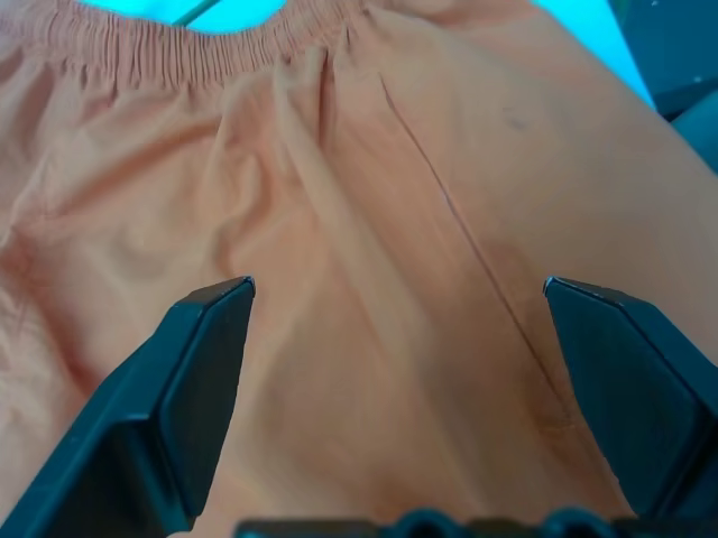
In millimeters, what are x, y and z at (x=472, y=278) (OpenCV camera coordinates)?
(36, 2, 138)

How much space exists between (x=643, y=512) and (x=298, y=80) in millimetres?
178

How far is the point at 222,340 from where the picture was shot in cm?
8.2

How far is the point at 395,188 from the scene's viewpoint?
0.516 ft

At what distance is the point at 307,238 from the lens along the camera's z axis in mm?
158

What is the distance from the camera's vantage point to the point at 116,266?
167mm

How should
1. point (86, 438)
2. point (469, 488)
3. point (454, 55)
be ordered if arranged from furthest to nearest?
1. point (454, 55)
2. point (469, 488)
3. point (86, 438)

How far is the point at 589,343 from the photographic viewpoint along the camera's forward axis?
0.09 metres

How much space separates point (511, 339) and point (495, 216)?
0.04m

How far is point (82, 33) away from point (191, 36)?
0.167 ft

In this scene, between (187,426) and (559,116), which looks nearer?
(187,426)

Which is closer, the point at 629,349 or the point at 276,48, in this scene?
the point at 629,349

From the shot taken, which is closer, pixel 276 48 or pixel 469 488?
pixel 469 488

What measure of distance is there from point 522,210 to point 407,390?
0.221 feet

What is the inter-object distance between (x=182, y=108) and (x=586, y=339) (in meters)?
0.18

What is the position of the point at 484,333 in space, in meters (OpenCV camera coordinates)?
(0.038, 0.018, 0.131)

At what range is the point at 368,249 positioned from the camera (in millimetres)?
146

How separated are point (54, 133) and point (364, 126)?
0.14m

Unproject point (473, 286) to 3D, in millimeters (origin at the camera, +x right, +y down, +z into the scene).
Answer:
(36, 4, 137)

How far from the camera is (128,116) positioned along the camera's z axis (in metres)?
0.19

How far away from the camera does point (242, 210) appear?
16.8 centimetres

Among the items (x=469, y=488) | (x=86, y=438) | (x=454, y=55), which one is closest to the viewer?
(x=86, y=438)

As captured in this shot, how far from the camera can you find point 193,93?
19.5 cm
